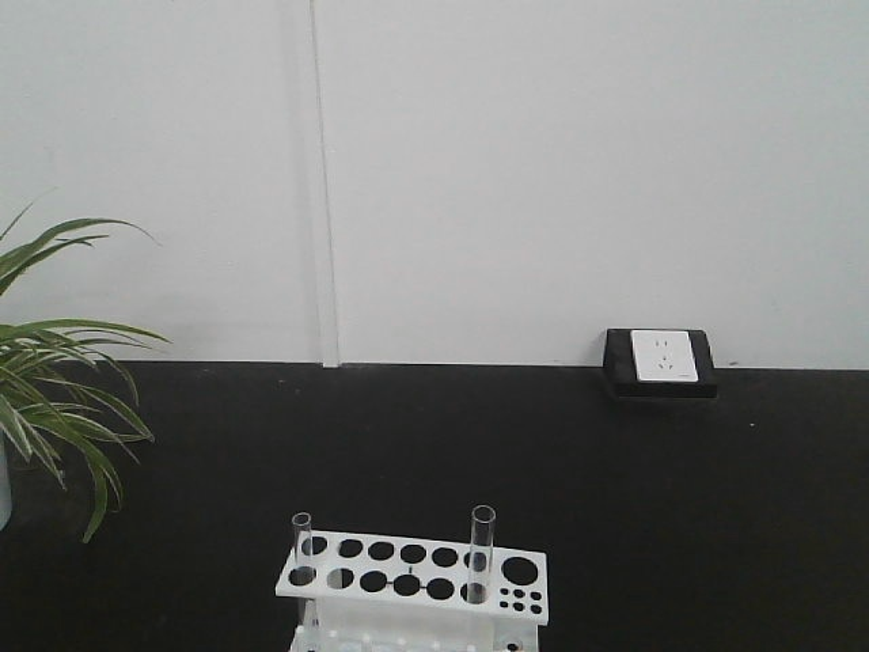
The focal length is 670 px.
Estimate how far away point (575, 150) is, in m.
0.927
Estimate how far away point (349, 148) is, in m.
0.934
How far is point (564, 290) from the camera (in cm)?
100.9
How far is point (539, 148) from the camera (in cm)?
92.6
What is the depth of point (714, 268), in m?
1.000
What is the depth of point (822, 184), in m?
0.936
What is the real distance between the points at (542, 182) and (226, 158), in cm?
45.0
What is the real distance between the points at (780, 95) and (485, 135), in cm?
39.5
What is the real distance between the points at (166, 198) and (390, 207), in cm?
33.1
